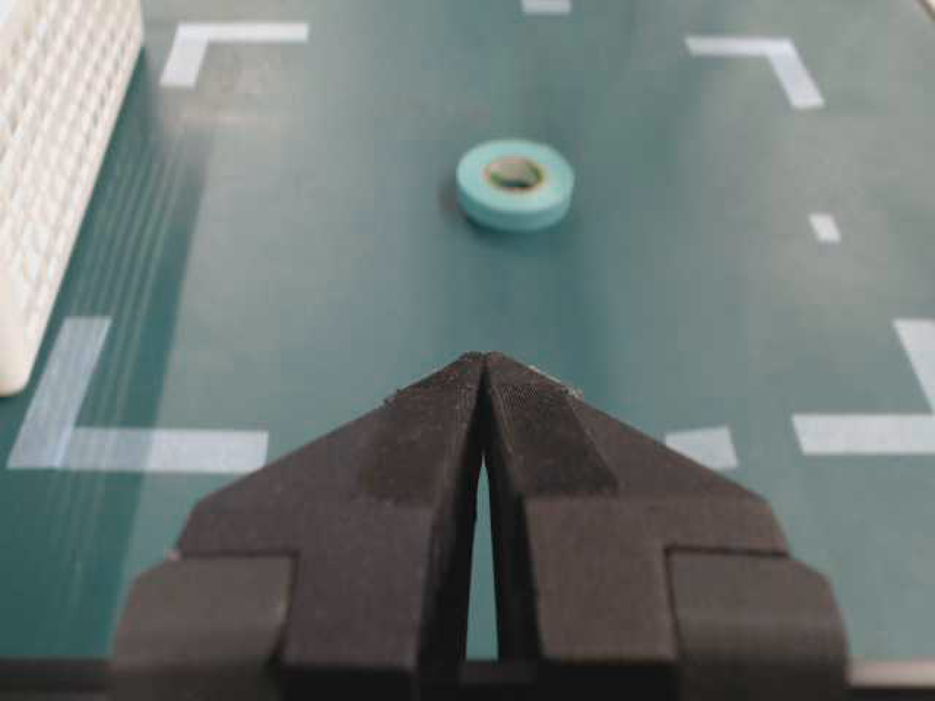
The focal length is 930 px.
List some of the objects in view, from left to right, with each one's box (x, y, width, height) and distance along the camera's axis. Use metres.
1. white plastic basket: [0, 0, 143, 396]; 0.371 m
2. teal tape roll: [457, 140, 117, 92]; 0.430 m

